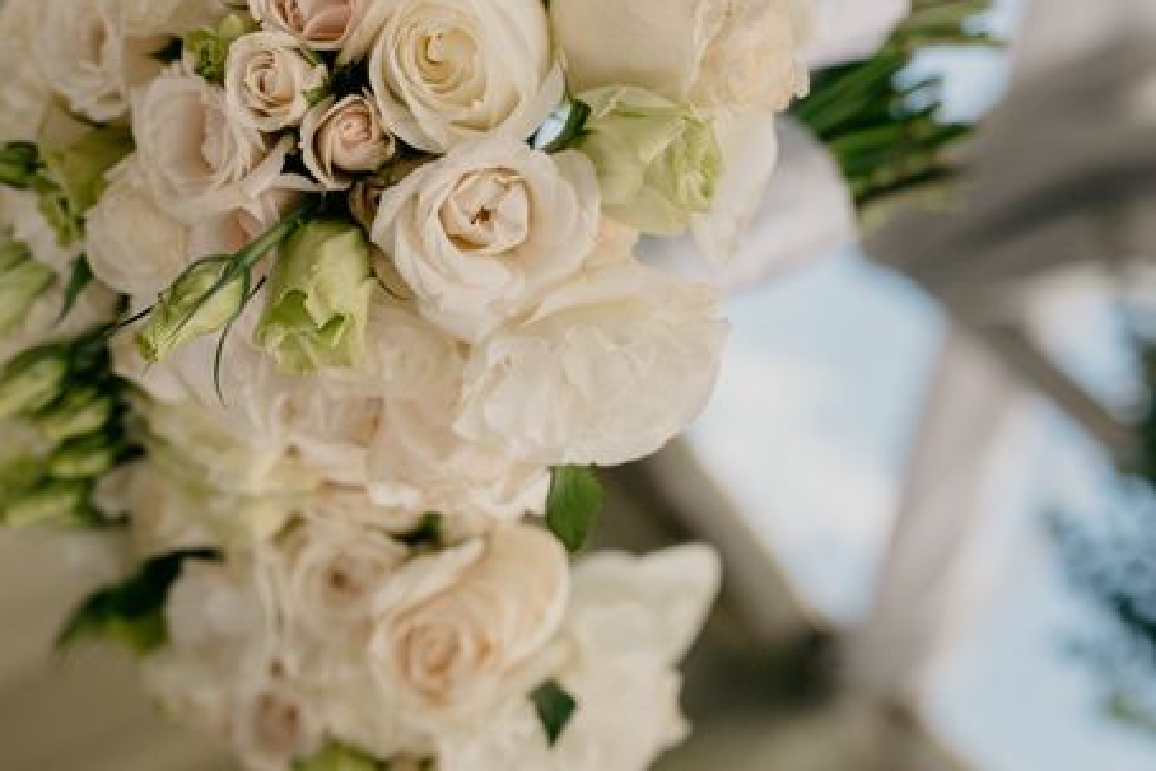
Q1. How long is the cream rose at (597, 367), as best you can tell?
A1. 7.3 cm

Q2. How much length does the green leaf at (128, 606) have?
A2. 5.8 cm

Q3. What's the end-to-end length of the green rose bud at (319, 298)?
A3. 3.9 cm

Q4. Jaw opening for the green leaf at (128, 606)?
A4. 2.4 cm

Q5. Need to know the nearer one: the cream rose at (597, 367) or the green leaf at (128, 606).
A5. the cream rose

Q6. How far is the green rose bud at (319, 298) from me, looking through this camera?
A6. 69.1 cm

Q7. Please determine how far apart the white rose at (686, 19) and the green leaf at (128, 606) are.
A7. 29.3 cm

